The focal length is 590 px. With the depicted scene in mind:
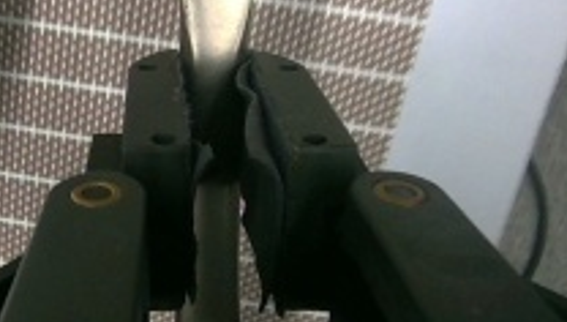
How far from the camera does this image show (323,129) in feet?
0.276

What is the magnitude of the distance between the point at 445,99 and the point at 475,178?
0.072ft

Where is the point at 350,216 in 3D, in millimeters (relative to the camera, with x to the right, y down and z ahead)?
(8, 7, 78)

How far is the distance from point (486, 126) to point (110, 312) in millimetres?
113

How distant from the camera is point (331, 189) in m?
0.081

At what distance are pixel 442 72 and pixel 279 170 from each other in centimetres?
7.1

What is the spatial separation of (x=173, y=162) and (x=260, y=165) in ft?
0.043

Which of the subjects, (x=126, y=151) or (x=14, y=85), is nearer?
(x=126, y=151)

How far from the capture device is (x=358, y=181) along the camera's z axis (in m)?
0.080

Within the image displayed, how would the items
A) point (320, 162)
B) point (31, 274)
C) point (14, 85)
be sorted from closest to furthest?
point (31, 274) → point (320, 162) → point (14, 85)

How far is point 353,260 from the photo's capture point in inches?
3.05

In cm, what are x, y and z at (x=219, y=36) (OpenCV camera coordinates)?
(-1.1, -2.0, 9.6)

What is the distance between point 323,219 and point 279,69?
3.0 cm

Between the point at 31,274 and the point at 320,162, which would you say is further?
the point at 320,162

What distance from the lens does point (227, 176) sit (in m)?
0.106

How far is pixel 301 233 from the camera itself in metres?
0.081

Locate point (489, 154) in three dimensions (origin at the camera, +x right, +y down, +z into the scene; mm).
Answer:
(47, -2, 150)

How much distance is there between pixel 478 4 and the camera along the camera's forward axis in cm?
13.4

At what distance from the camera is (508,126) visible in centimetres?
14.7

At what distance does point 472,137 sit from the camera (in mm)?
147

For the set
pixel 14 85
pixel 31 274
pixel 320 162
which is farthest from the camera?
pixel 14 85

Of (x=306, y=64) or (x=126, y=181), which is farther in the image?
(x=306, y=64)

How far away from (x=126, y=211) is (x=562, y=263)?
0.955m
